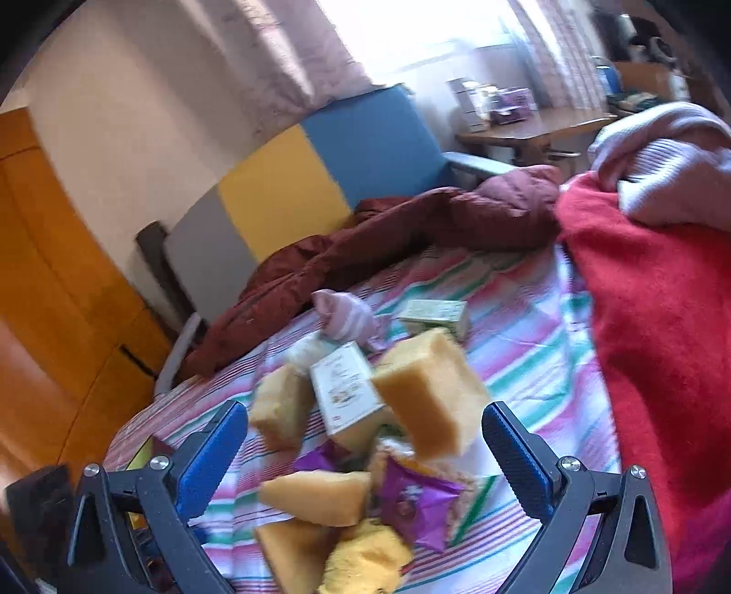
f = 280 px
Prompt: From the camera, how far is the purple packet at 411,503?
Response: About 13.8 cm

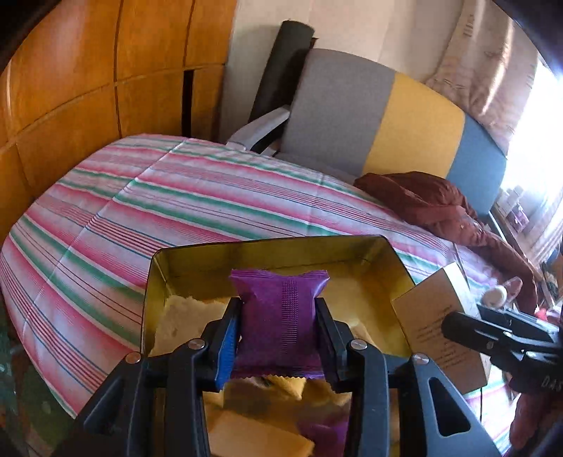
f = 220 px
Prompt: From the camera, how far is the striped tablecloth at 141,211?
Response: About 28.0 cm

